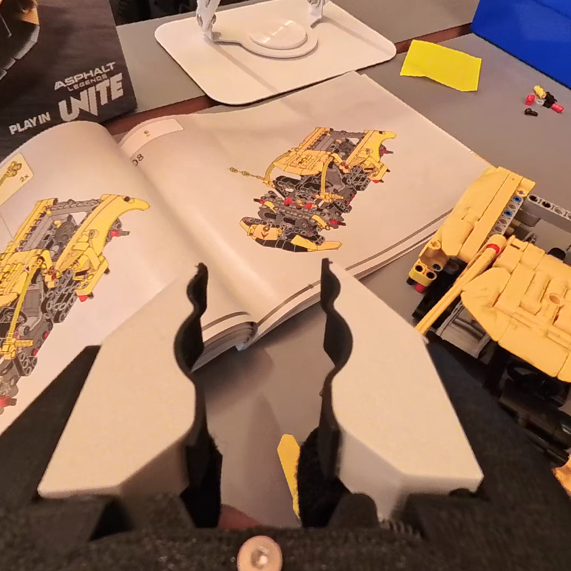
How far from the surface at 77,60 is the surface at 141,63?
approx 0.115 m
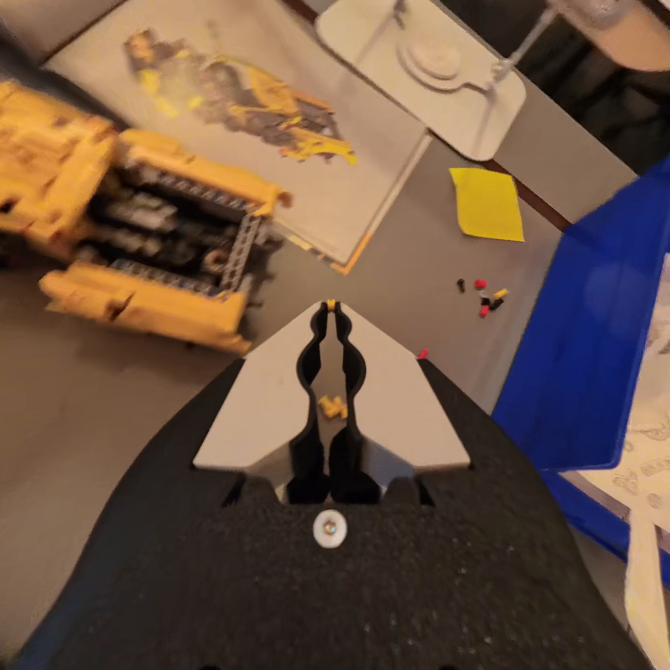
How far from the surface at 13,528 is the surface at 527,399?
approx 0.330 m
